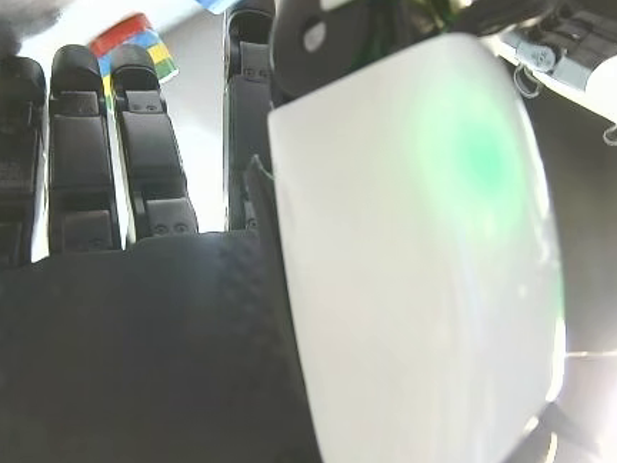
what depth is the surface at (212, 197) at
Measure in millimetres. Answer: 418
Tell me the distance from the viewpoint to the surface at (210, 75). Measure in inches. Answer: 17.2
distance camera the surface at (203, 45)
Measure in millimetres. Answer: 443
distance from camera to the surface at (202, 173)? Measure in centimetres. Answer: 41.7
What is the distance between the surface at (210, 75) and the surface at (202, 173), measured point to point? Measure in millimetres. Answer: 102
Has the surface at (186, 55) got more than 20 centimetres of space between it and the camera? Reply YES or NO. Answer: YES
